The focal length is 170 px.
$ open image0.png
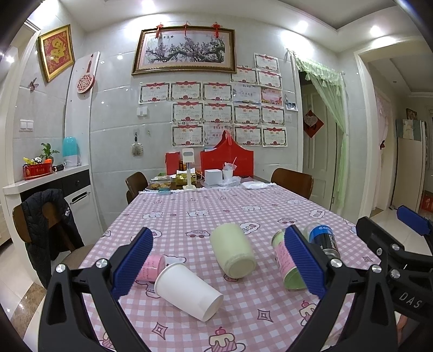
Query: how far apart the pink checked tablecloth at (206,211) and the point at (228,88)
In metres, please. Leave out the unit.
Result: 1.20
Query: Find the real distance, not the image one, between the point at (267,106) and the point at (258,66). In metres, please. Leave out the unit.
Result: 0.44
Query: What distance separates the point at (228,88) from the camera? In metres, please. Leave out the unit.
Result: 1.35
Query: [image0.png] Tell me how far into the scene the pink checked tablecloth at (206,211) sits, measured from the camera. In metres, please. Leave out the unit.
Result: 0.63
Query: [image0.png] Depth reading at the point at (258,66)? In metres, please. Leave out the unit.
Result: 1.35
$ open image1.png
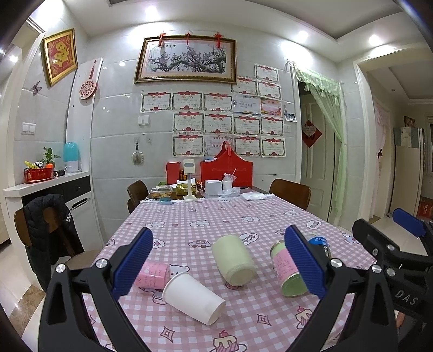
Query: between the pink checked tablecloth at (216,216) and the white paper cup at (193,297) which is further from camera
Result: pink checked tablecloth
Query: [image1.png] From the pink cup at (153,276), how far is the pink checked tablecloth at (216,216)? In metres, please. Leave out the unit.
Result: 0.47
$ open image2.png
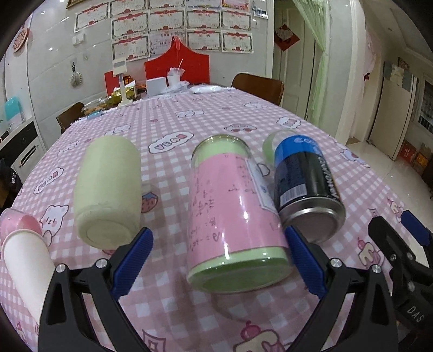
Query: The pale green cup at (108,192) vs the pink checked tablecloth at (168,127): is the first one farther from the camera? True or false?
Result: false
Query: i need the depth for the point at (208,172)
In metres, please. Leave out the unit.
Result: 0.13
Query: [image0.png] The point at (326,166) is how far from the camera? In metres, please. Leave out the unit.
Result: 2.04
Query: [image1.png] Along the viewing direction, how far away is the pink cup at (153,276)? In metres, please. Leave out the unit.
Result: 0.26
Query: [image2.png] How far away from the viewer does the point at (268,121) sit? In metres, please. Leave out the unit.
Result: 0.39
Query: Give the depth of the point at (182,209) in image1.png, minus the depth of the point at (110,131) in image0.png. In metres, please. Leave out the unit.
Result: -0.43
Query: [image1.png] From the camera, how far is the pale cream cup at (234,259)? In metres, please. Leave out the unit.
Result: 0.30
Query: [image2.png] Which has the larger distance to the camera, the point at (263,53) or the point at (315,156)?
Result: point at (263,53)
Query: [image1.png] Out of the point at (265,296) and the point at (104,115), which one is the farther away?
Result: point at (104,115)
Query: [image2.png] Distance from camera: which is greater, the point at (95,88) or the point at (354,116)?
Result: point at (354,116)
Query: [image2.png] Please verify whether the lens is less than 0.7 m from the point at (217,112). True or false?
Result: true
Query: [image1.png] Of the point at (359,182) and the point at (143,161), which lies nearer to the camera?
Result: point at (143,161)
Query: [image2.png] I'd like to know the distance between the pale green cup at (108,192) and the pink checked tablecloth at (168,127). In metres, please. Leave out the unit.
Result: 0.28
